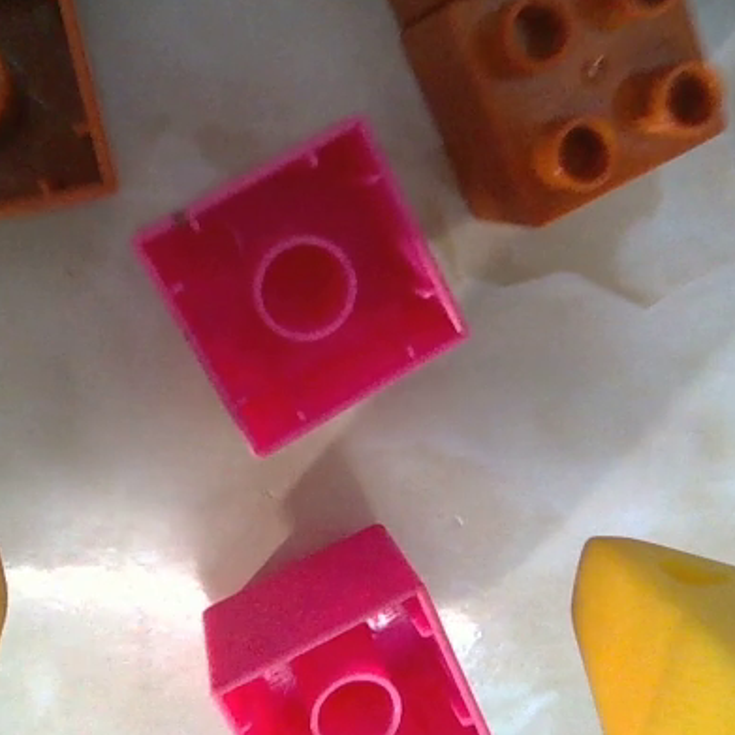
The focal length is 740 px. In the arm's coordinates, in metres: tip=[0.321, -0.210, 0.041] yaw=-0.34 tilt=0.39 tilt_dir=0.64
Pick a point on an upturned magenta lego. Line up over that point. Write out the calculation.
Upturned magenta lego: at (343, 672)
Where the gripper would land: (253, 495)
Error right in the image ≈ 0.008 m
Error up in the image ≈ -0.017 m
Image right, in the arm's axes = (cos(yaw), sin(yaw)) = (cos(-0.34), sin(-0.34)) = (0.943, -0.333)
Image up, in the arm's axes = (-sin(yaw), cos(yaw)) = (0.333, 0.943)
Move = error right · image right + error up · image up = 0.008 · (0.943, -0.333) + (-0.017) · (0.333, 0.943) = (0.002, -0.019) m
Goal = tip + move = (0.321, -0.210) + (0.002, -0.019) = (0.323, -0.229) m
Distance to move = √(0.002² + (-0.019)²) = 0.019 m
Lined up before moving (within 0.02 m)? 0.019 < 0.02, so yes
